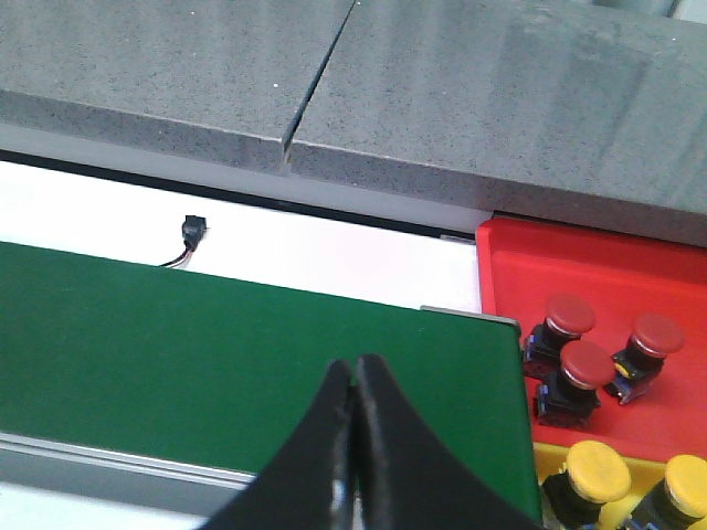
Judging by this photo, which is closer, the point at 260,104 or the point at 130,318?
the point at 130,318

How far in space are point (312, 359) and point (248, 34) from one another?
477 millimetres

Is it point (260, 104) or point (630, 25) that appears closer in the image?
point (260, 104)

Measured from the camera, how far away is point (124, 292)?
1.286 feet

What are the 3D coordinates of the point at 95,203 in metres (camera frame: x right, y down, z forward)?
(-0.271, -0.051, 0.563)

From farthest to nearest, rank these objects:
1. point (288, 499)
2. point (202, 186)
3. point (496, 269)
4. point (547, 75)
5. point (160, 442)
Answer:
point (547, 75), point (202, 186), point (496, 269), point (160, 442), point (288, 499)

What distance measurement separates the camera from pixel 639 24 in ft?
2.799

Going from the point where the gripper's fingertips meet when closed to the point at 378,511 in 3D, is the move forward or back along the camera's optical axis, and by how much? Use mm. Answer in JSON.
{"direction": "back", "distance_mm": 50}

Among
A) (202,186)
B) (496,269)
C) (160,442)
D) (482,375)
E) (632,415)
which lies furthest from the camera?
(202,186)

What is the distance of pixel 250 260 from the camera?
1.725 ft

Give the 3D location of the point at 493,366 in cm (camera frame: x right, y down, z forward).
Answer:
(9.4, 7.9, 37.8)

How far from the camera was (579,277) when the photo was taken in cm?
55.1

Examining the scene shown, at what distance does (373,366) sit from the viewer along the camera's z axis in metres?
0.108

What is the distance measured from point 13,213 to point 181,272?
0.820 ft

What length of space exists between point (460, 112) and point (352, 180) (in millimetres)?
153

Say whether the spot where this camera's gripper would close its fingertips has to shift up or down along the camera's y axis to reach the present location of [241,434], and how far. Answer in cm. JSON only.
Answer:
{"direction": "down", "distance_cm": 7.6}

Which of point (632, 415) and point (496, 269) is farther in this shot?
point (496, 269)

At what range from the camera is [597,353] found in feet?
1.255

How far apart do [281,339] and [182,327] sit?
2.68 inches

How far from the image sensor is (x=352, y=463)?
8.5 cm

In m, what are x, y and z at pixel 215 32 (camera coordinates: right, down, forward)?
(-0.175, -0.273, 0.675)

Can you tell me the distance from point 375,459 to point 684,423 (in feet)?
1.489

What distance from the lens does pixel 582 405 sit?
39.1cm

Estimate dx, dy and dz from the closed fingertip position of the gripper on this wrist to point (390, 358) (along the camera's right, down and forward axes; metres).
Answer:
(0.022, 0.041, 0.257)

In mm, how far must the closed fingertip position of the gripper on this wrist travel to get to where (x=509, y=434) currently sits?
257

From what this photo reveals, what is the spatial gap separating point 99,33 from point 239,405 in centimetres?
51.6

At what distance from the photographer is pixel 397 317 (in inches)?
15.77
